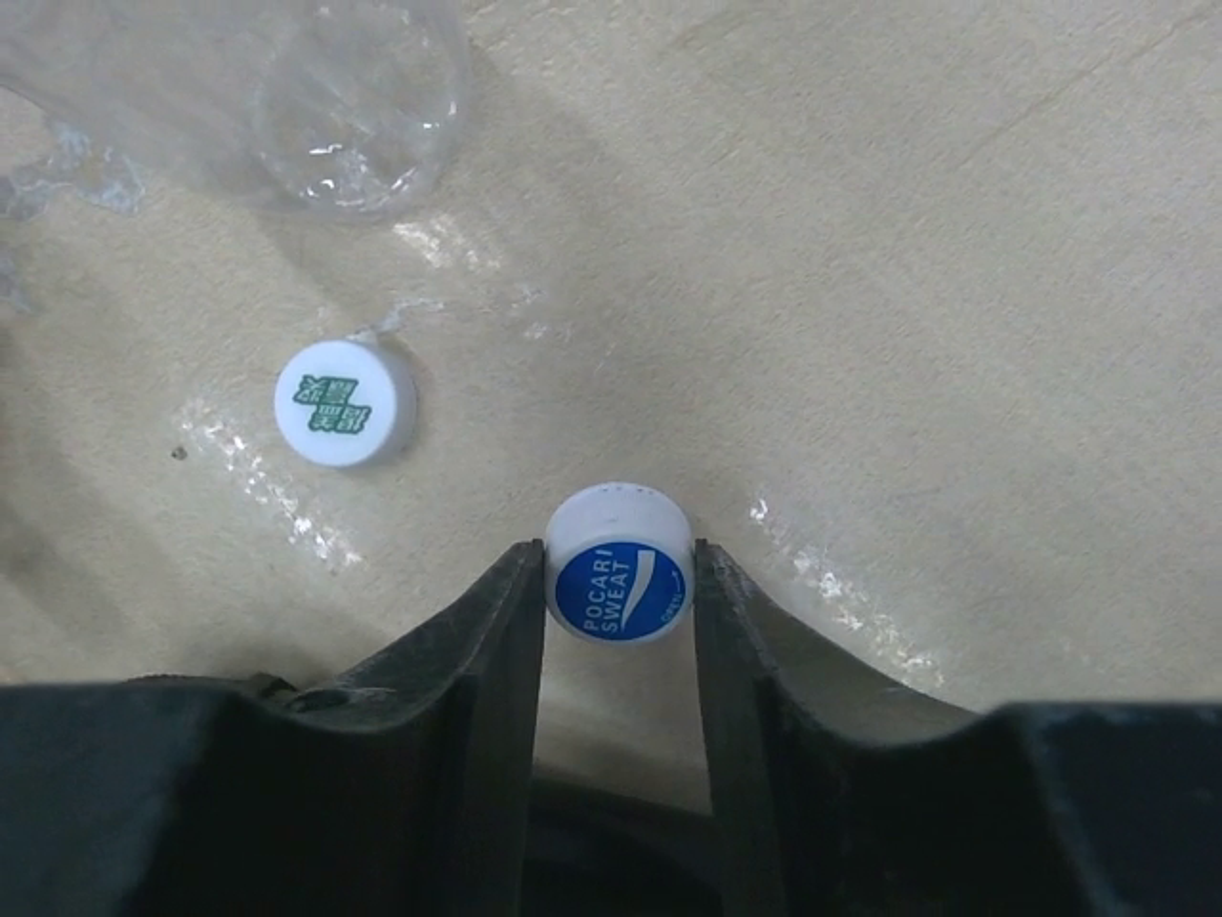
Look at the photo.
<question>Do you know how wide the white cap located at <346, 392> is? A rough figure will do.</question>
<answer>3 centimeters.</answer>
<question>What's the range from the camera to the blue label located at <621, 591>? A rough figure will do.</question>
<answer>15 centimeters.</answer>
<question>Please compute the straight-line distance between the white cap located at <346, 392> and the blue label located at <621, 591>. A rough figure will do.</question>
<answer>8 centimeters.</answer>
